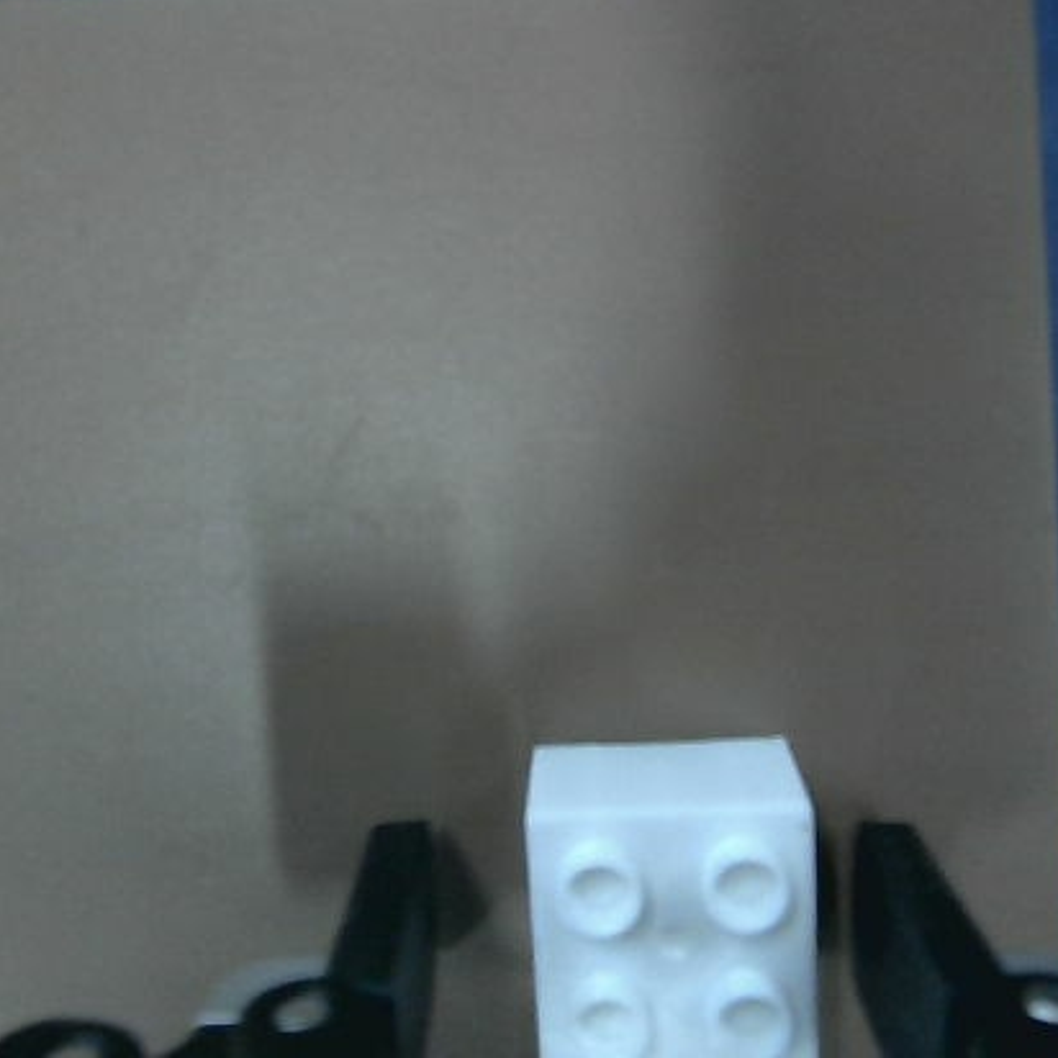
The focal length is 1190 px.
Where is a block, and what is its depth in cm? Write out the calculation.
Location: (671, 851)
Edge pixels: (530, 897), (815, 897)
Span in pixels = 815 − 530 = 285 px
Real span ≈ 3.3 cm
Distance = focal length × real span ÷ span in pixels = 1190 × 3.3 ÷ 285 = 13.8 cm
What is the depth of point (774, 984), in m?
0.14
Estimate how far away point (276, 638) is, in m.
0.16
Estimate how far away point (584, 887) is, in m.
0.14
